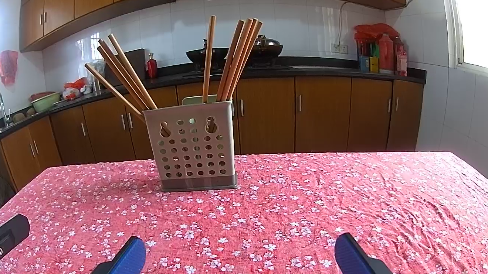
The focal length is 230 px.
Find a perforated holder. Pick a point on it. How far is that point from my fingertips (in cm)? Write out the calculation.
Where the fingertips would meet: pixel (242, 234), depth ≈ 12.9 cm
Perforated holder: pixel (190, 137), depth ≈ 33.4 cm
Ahead = object depth - fingertip depth = 33.4 - 12.9 = 20.5 cm
Right of the fingertips ≈ -7.6 cm
Down from the fingertips ≈ -8.8 cm
Straight-line distance = sqrt(ahead^2 + right^2 + down^2) = sqrt(20.5^2 + (-7.6)^2 + (-8.8)^2) = 23.6 cm
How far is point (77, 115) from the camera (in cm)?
137.0
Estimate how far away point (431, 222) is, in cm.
24.4
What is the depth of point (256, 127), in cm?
149.5
